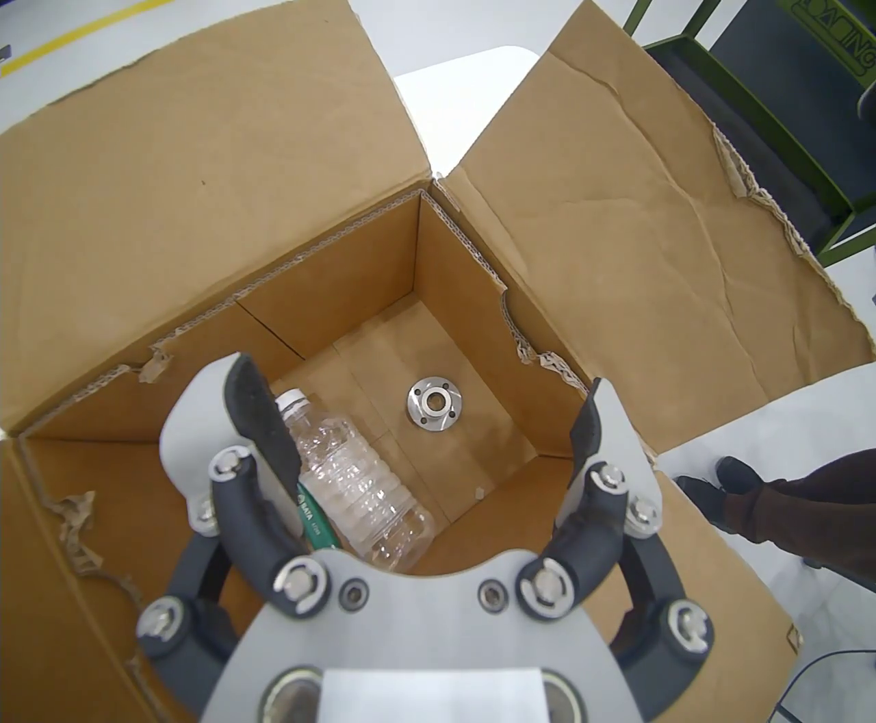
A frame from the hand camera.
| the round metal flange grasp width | 5.7cm |
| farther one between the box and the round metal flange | the round metal flange |
